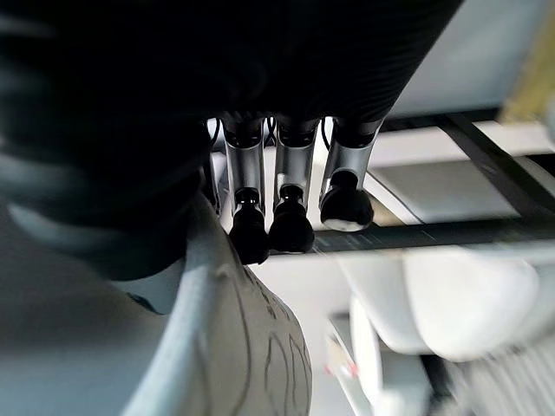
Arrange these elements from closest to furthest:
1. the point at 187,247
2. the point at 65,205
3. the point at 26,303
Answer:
1. the point at 65,205
2. the point at 187,247
3. the point at 26,303

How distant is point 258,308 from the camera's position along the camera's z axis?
3.30 inches

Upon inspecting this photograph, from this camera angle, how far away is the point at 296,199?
0.453 ft

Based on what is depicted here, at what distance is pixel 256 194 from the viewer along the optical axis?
133 millimetres

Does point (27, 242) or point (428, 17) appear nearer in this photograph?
point (428, 17)

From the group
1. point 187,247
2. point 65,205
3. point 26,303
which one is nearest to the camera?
point 65,205

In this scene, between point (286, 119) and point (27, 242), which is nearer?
point (286, 119)

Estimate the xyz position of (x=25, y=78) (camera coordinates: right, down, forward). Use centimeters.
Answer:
(-3.4, -2.0, 3.5)

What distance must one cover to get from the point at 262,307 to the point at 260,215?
0.184ft

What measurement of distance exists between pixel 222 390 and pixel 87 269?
0.070 meters

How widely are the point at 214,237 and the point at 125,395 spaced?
2.22 inches

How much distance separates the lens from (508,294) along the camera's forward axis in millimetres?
639

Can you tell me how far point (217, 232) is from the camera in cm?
7.6

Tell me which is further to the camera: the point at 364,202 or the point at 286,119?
the point at 364,202

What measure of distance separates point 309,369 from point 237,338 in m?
0.069

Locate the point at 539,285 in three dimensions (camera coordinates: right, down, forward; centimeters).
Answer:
(65.8, 16.1, 62.5)

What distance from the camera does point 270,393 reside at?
84 millimetres

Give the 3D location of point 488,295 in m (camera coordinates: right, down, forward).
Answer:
(0.557, 0.192, 0.662)

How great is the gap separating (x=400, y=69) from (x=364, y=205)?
0.217 feet

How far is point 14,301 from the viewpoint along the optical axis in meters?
0.100

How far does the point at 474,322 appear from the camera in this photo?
73.1 cm

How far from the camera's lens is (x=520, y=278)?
0.616 m

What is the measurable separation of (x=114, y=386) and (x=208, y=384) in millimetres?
42
